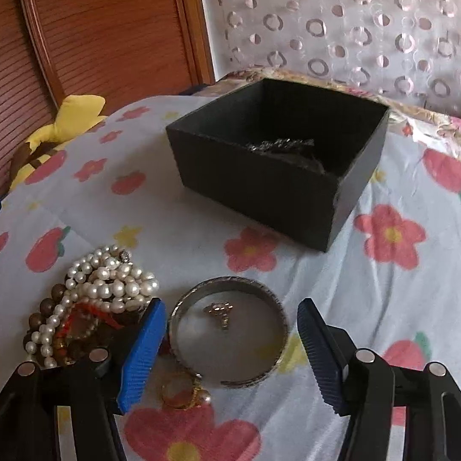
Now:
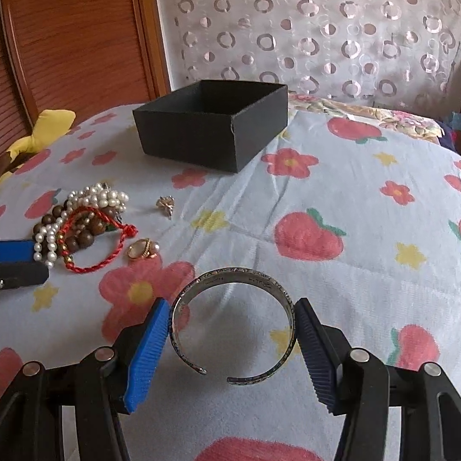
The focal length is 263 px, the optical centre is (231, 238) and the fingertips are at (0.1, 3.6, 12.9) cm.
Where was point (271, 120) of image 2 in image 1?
[369, 162]
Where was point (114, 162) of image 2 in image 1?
[141, 194]
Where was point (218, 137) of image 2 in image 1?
[309, 202]
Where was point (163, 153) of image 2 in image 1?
[211, 194]
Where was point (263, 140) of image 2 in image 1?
[358, 193]
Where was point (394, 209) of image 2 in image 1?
out of view
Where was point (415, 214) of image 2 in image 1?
out of view
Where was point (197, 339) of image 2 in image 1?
out of view
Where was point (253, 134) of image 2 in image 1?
[352, 194]
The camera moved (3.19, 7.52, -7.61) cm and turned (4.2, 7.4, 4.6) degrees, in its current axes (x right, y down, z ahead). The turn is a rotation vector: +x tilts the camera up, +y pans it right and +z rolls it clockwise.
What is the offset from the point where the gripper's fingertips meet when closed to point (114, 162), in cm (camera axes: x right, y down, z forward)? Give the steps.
In image 1: (141, 194)
Lens distortion: too large to triangulate
Depth by eye ≈ 28.1 cm
Right of the camera ≈ -14.0 cm
Down from the camera ≈ -9.0 cm
From the fingertips = (right, down, depth) - fingertips = (-14.0, -9.0, 28.1) - (0.1, 3.6, 12.9) = (-14.1, -12.6, 15.2) cm
Between the fingers? no
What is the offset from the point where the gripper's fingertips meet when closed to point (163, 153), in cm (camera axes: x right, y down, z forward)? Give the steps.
In image 1: (211, 194)
Lens distortion: too large to triangulate
Depth by eye ≈ 26.5 cm
Right of the camera ≈ -7.3 cm
Down from the camera ≈ -9.1 cm
From the fingertips = (right, down, depth) - fingertips = (-7.3, -9.1, 26.5) - (0.1, 3.6, 12.9) = (-7.4, -12.7, 13.6) cm
Between the fingers? no
